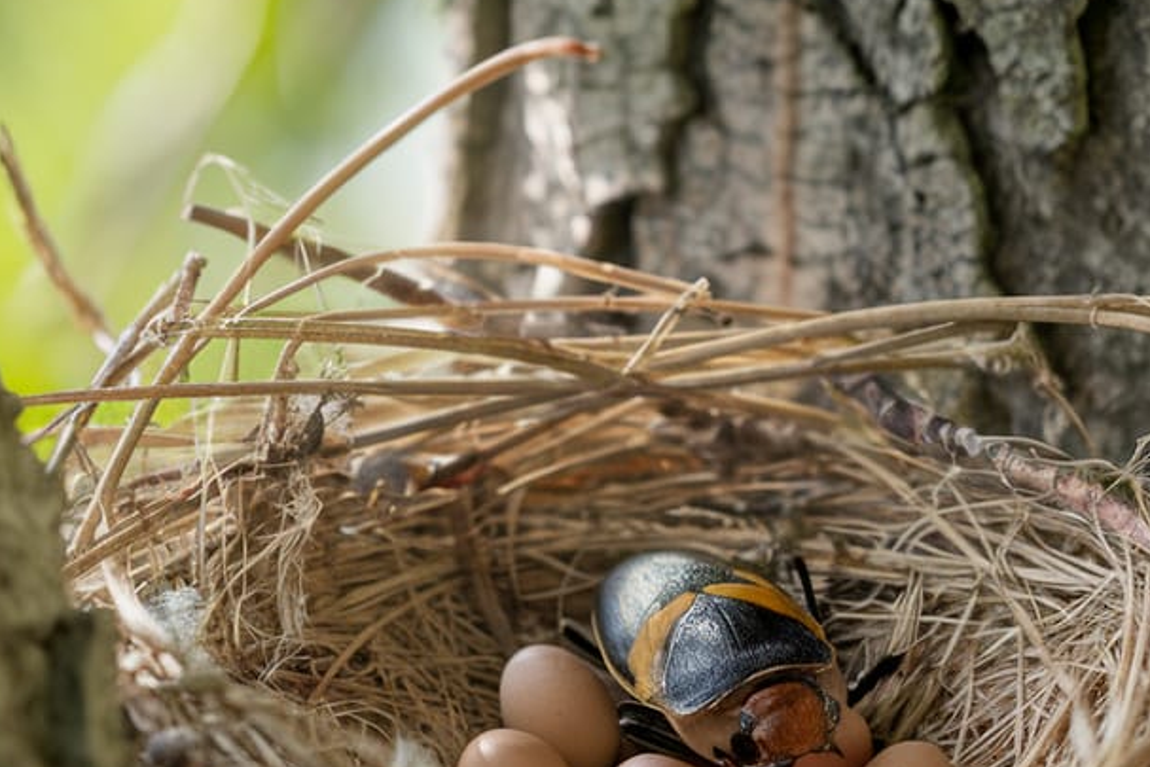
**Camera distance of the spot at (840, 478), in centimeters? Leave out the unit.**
30.1

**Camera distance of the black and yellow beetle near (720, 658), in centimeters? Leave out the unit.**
27.6

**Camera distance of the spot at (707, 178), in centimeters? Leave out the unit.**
30.5

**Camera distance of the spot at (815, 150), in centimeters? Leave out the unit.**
29.4

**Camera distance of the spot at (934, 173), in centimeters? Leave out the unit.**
28.3

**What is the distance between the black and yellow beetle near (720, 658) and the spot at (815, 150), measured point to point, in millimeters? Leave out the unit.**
69

